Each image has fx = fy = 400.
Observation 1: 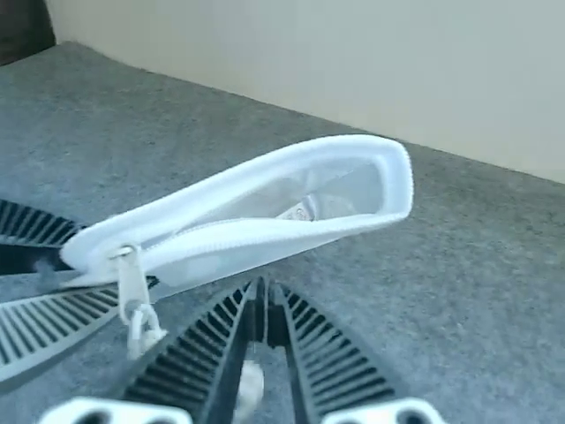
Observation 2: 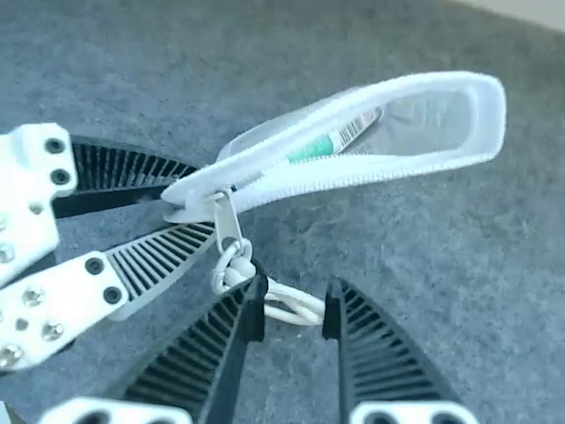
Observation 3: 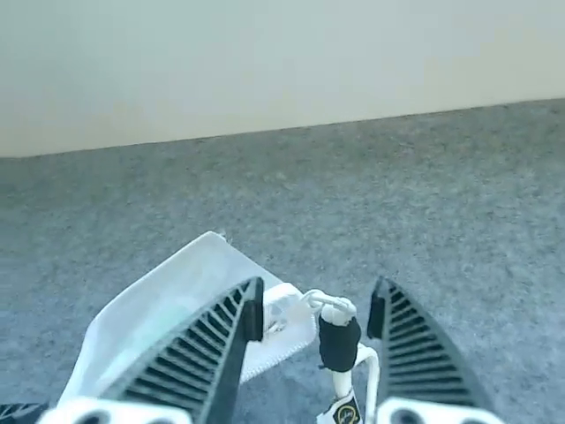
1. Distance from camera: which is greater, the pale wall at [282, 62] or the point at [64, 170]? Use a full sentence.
Between the pale wall at [282, 62] and the point at [64, 170], the more distant from the lens is the point at [64, 170].
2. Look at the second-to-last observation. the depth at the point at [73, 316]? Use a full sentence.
The estimated depth of the point at [73, 316] from the camera is 4.4 in.
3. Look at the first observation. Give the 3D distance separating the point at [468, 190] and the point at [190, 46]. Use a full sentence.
The point at [190, 46] lies at a distance from the point at [468, 190] of about 15.7 in.
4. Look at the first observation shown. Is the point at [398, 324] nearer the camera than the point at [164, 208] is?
no
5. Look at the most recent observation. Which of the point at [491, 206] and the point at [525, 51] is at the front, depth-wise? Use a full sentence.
Comparing the point at [491, 206] and the point at [525, 51], the smaller distance from the camera belongs to the point at [491, 206].
